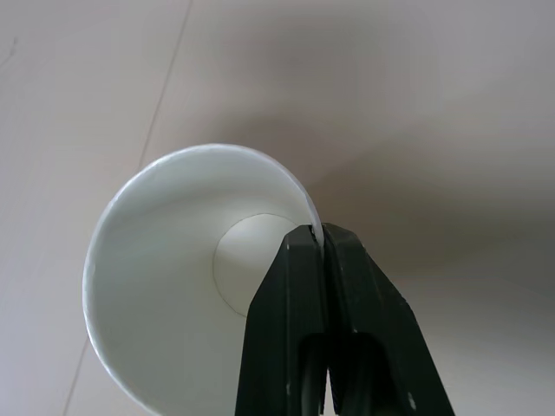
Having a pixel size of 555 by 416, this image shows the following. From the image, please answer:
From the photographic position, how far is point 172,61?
22.7cm

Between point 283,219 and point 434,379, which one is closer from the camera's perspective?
point 434,379

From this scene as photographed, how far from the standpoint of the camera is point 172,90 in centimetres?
22.7

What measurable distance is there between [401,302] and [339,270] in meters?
0.013

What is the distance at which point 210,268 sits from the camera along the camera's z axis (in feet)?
0.529

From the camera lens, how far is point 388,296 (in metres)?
0.065

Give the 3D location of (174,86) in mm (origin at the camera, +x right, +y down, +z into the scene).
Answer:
(-69, -83, 226)

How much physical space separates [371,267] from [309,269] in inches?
0.50

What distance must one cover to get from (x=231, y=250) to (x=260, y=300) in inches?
3.81

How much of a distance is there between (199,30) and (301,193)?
7.15 inches

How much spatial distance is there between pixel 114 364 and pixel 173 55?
0.663 feet

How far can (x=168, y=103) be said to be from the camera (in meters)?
0.228

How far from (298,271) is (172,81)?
0.201 metres

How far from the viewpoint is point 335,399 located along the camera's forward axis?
0.072m

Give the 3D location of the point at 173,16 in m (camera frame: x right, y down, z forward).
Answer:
(-0.071, -0.131, 0.228)

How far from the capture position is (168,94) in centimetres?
22.8

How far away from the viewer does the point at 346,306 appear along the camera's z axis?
0.204 feet

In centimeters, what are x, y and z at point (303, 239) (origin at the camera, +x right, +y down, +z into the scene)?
(0.6, 0.7, 8.1)

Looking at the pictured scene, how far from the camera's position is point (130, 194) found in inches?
3.70
